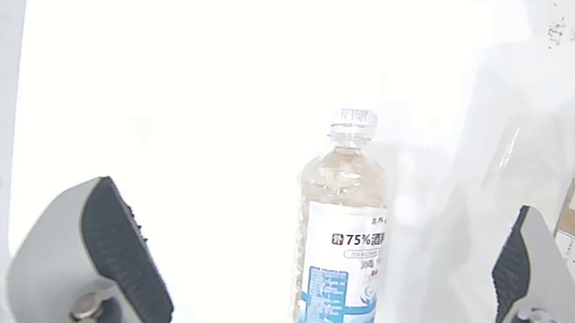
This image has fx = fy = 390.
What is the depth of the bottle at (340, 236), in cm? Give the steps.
Physical size ~ 5.9 cm
Endpoints: (298, 233), (384, 240)
Size in pixels = sqrt((384 - 298)**2 + (240 - 233)**2) = 86 px
Distance from the camera = focal length * physical size / size in pixels = 390 * 5.9 / 86 = 26.8 cm
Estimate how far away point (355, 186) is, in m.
0.259
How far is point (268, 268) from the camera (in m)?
0.331
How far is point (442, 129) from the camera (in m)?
0.302
